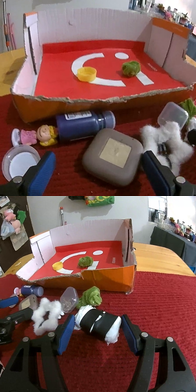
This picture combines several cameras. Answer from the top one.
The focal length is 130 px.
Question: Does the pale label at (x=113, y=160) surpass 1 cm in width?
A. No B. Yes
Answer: B

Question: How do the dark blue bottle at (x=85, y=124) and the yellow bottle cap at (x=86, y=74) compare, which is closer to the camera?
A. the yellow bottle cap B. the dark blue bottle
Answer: B

